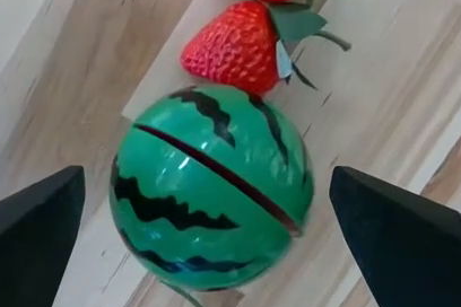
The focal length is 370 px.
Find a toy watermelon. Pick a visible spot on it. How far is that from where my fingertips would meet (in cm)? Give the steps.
Where the fingertips would meet: at (217, 186), depth ~ 11.0 cm
Toy watermelon: at (208, 192), depth ~ 8.9 cm
Forward = object depth - fingertip depth = 8.9 - 11.0 = -2.1 cm
Right of the fingertips ~ -0.4 cm
Down from the fingertips ~ -0.2 cm
Distance = sqrt(forward**2 + right**2 + down**2) = sqrt((-2.1)**2 + (-0.4)**2 + (-0.2)**2) = 2.1 cm
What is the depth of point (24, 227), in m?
0.072
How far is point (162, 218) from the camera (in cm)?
9.1
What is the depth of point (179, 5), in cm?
13.6
